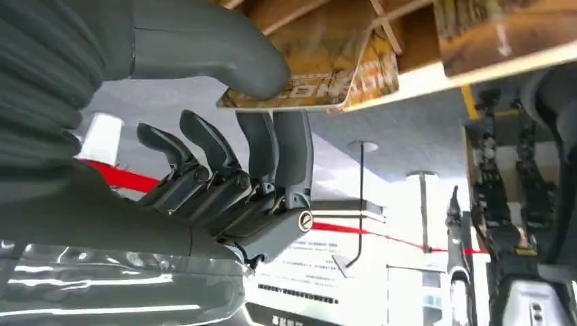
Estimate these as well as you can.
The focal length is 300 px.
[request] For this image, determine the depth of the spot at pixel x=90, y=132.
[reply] The spot at pixel x=90, y=132 lies at roughly 2.56 m from the camera.
